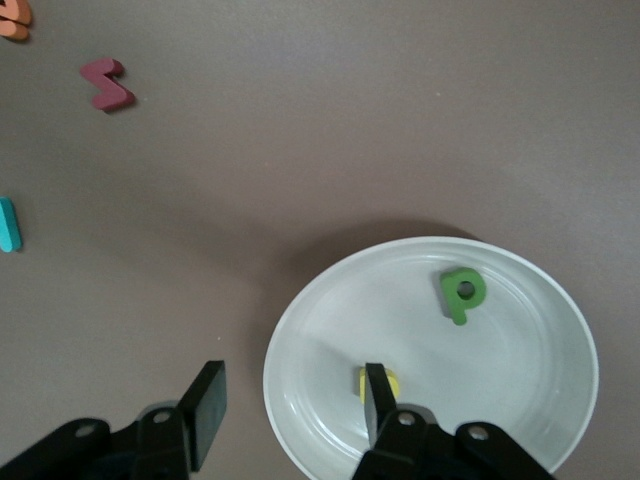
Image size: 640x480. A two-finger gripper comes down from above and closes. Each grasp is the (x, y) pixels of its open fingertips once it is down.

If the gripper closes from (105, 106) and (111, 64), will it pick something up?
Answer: No

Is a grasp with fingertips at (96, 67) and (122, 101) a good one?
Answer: No

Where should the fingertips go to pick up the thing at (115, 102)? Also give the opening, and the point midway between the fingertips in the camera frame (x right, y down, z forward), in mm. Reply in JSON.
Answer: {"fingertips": [[75, 42], [141, 125]], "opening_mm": 56, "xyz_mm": [-124, -91, 223]}

